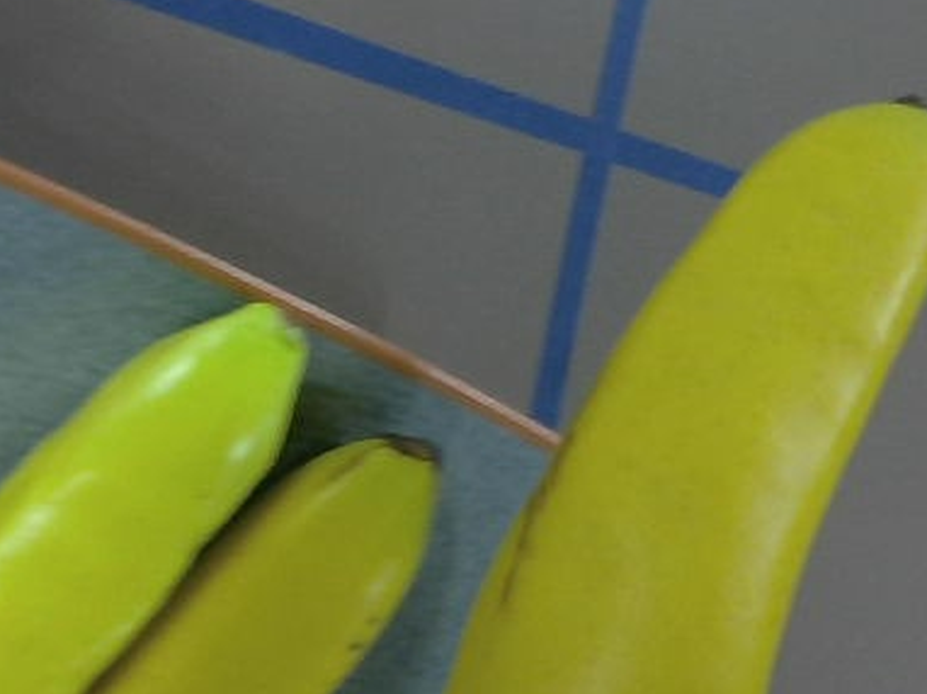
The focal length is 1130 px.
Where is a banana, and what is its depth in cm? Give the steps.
Location: (622, 634)
Endpoints: (574, 426), (824, 512)
Size in pixels = sqrt((824 - 574)**2 + (512 - 426)**2) = 264 px
Physical size ~ 3.1 cm
Depth = focal length * physical size / size in pixels = 1130 * 3.1 / 264 = 13.3 cm
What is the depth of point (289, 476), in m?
0.222
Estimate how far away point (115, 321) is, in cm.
21.3
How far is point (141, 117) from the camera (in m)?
0.266
